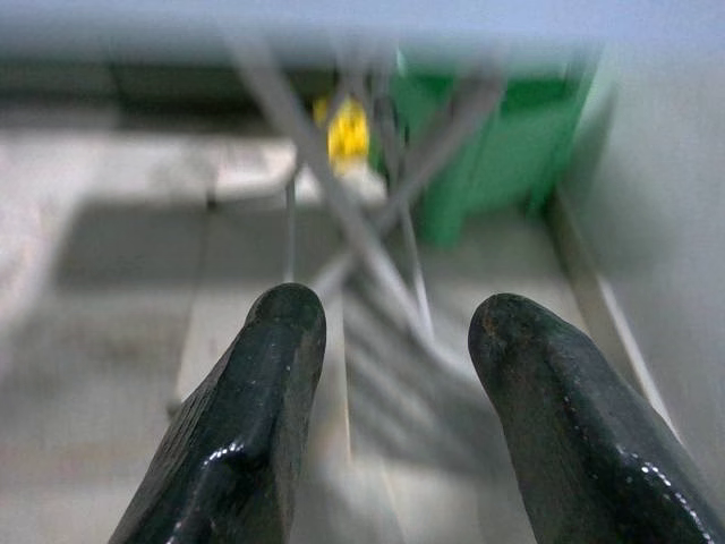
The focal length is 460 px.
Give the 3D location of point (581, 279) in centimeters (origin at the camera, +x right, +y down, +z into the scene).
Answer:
(44.4, 2.0, 96.2)

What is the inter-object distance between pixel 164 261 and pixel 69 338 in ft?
0.719

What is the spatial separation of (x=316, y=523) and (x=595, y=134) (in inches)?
35.77

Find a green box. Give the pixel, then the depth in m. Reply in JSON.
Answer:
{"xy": [510, 149], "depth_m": 0.925}

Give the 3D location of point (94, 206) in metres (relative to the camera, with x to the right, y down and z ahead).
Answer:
(-0.606, -0.139, 1.008)

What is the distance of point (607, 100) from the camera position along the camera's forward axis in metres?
0.913

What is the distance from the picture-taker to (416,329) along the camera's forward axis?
88.4cm

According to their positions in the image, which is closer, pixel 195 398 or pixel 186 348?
pixel 195 398

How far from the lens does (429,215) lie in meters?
1.023

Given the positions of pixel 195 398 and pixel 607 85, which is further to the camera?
pixel 607 85

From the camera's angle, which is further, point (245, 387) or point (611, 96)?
point (611, 96)

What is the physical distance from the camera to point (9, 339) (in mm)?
836

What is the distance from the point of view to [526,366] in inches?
3.01

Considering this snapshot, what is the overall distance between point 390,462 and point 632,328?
51.3 centimetres

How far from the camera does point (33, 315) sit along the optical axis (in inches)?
33.85

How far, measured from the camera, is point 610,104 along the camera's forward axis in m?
0.907

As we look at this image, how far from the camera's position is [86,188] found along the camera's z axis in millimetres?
1039

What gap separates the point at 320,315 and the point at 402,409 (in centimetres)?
75.3
